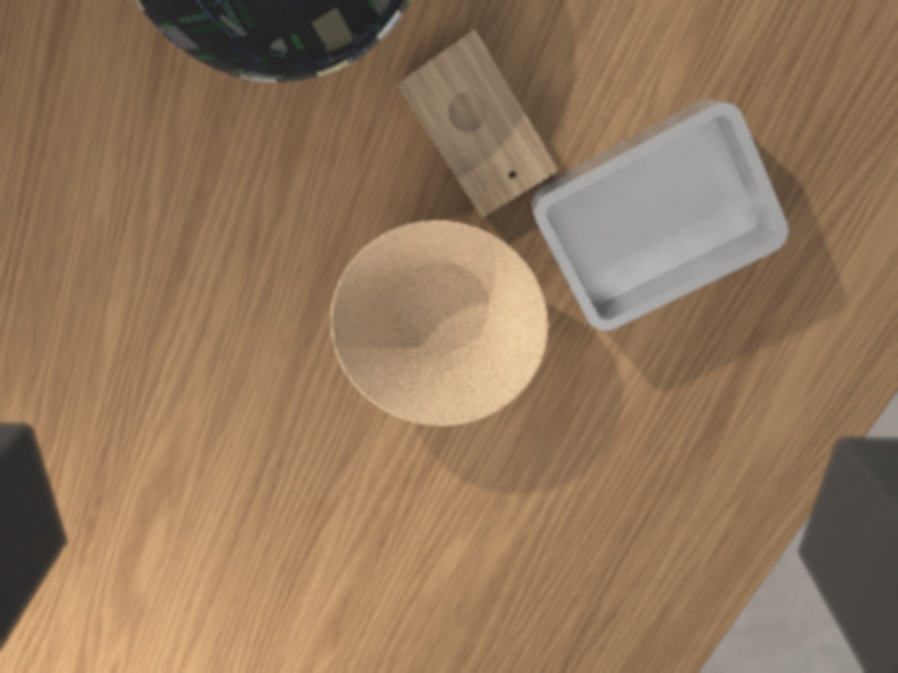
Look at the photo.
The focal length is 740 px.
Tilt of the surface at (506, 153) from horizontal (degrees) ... 0
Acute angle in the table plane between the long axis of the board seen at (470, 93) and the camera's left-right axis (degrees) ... 57
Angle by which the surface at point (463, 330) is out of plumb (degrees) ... 90
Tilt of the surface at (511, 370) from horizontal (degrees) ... 51
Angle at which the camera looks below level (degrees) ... 69
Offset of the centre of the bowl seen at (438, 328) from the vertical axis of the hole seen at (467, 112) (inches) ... 4.7
